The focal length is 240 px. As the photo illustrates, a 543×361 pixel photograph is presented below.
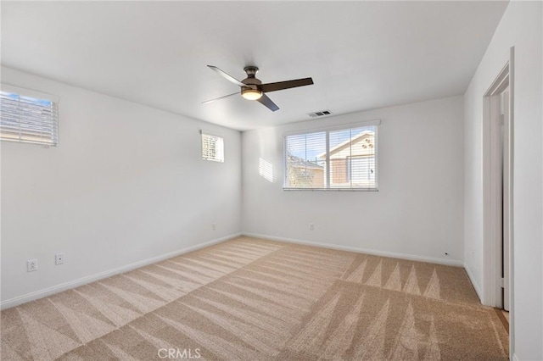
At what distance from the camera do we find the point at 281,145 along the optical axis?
521 cm

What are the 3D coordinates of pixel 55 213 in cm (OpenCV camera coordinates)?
(-255, 39, 286)

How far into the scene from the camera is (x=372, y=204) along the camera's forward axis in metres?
4.23

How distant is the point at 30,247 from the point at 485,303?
4838 mm

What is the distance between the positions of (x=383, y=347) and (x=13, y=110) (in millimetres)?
4190

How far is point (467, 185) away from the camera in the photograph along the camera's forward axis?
3334 mm

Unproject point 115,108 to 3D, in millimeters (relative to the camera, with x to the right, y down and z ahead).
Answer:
(-2216, -1020, 3447)

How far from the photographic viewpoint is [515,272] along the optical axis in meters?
1.60

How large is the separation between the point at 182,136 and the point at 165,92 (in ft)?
3.91

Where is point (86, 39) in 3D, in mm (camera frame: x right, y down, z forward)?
(-1571, -1197, 2053)

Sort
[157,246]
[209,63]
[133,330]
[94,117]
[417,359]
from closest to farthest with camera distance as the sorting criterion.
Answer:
[417,359]
[133,330]
[209,63]
[94,117]
[157,246]

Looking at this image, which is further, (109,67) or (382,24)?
(109,67)

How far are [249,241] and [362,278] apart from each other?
262 centimetres

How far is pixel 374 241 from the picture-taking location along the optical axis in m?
4.21

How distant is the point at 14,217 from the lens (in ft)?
8.39

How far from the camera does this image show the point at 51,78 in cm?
281

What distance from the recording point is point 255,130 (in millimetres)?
5562

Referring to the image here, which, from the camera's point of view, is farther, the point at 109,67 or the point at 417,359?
the point at 109,67

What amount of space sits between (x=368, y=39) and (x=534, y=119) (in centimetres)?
132

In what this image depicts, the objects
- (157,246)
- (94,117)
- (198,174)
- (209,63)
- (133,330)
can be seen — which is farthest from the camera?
(198,174)

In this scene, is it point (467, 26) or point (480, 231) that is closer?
point (467, 26)

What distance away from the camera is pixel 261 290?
9.38 ft

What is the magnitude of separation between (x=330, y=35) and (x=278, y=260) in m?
3.17
